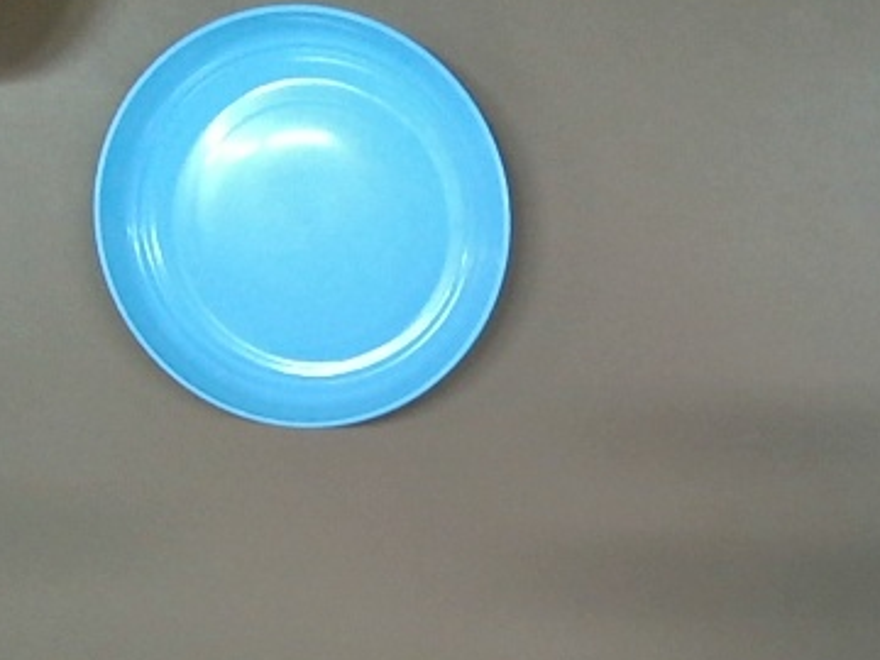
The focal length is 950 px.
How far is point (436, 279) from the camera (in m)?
0.47
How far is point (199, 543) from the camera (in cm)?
50.9
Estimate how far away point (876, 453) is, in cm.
49.9
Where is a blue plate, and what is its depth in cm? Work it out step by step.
Position in the image: (301, 216)
Endpoints: (303, 6), (303, 426)
Apparent size = 426 - 6 = 420 px
True size ≈ 20.1 cm
Distance from the camera = focal length * true size / apparent size = 950 * 20.1 / 420 = 45.5 cm
